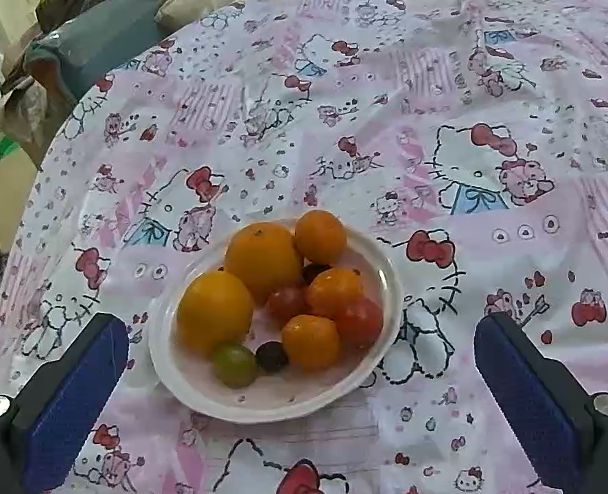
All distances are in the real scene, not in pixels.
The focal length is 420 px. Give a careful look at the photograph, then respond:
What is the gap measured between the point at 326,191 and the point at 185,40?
0.45m

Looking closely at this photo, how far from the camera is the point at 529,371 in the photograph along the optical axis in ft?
0.28

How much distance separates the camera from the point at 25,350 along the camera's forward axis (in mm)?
331

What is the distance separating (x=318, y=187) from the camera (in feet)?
1.39

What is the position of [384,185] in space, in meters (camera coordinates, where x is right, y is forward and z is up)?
(0.078, 0.402, 0.059)

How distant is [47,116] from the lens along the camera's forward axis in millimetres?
775

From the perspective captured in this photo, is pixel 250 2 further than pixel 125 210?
Yes

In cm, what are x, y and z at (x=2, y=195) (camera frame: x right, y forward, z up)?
(-157.0, 178.8, 22.2)

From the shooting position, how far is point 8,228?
1.52 metres

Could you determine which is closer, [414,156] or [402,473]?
[402,473]

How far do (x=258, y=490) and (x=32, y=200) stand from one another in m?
0.47

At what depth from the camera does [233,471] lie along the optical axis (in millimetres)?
251

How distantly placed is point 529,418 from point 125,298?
1.187ft

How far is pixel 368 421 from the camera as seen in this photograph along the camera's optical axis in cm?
25.5

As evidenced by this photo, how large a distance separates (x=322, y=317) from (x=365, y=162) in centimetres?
20.4

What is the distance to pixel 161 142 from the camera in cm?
54.1
